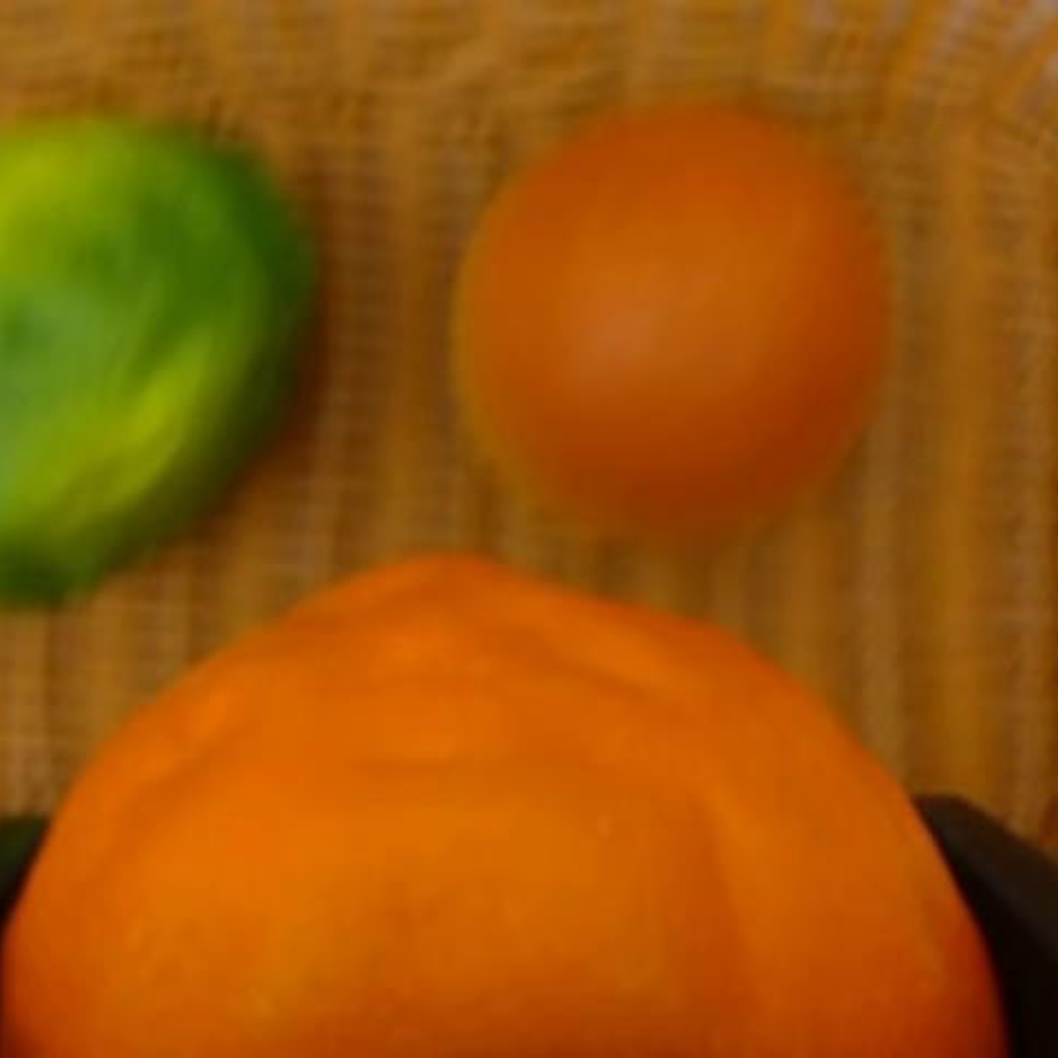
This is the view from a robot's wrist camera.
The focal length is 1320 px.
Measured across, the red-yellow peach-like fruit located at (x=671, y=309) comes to 63 millimeters.
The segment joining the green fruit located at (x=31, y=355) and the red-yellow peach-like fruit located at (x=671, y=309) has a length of 84 millimeters.
